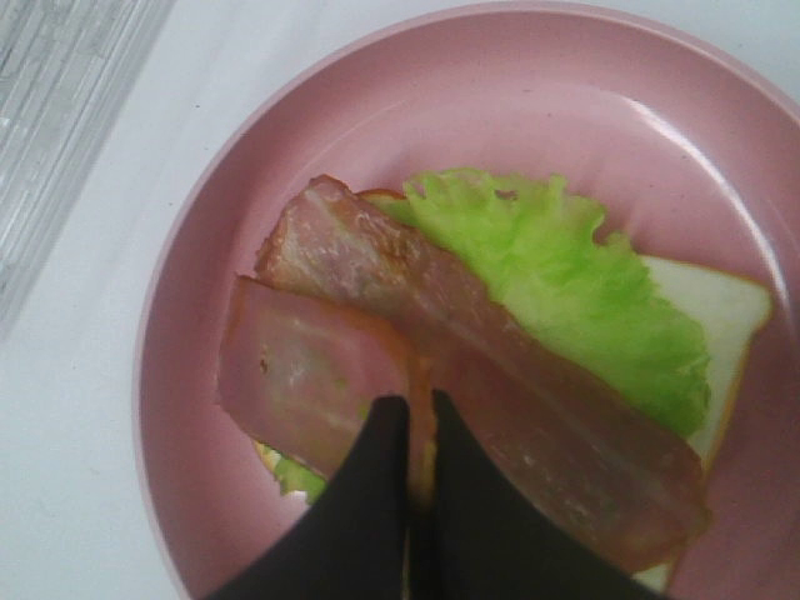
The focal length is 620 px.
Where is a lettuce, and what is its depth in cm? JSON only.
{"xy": [581, 293], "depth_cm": 16.8}
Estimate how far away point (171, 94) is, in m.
0.246
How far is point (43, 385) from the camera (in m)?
0.241
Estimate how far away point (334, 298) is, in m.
0.177
